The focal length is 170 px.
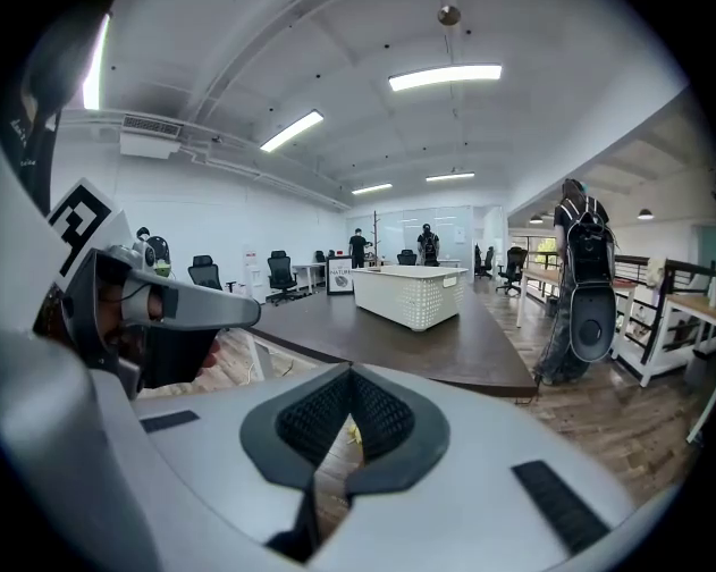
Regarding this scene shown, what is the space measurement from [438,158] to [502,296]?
3.902 m

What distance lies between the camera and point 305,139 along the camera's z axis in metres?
3.080

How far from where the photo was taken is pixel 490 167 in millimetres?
3588

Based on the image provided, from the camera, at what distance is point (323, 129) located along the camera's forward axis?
285.5 cm

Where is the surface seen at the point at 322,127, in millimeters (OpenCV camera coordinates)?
(-719, -3335, 2782)

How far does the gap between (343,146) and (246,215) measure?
2.820 meters

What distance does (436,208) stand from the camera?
4.631 meters

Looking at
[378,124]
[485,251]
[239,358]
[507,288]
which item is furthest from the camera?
[485,251]

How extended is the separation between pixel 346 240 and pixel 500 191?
17.099 ft

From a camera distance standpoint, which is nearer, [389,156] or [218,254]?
[218,254]

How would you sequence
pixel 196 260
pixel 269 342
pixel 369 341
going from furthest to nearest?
pixel 196 260 → pixel 269 342 → pixel 369 341

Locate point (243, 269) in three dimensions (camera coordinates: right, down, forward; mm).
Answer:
(-2447, -345, 3242)

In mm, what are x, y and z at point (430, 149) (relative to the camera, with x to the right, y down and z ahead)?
(1870, -3457, 3476)

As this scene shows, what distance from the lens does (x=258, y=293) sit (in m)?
3.386

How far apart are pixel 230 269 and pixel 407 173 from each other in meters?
5.496

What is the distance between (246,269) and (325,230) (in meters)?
2.924

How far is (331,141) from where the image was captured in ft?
10.714

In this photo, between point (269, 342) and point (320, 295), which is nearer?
point (269, 342)

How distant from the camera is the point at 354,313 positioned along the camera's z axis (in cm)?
58.9

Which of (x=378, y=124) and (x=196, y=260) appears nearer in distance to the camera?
(x=196, y=260)

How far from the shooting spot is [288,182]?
11.660 feet

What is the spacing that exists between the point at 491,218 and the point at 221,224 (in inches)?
262.90

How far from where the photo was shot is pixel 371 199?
5.599 metres
